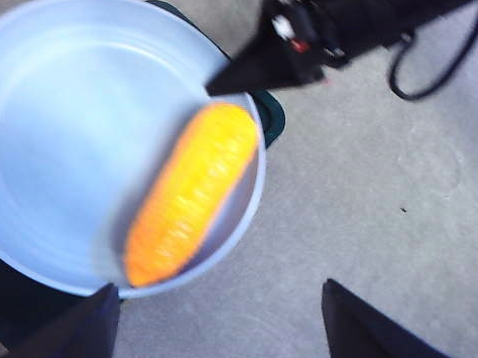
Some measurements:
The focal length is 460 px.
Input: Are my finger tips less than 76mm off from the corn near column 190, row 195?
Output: Nope
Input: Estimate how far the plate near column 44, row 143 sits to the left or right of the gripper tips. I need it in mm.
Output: Left: 115mm
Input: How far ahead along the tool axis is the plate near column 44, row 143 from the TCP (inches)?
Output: 7.1in
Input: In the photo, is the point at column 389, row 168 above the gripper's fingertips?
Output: Yep
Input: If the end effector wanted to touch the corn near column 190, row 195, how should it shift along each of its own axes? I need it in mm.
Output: Left: 20mm, down: 31mm and forward: 149mm
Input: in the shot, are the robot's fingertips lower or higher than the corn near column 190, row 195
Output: Lower
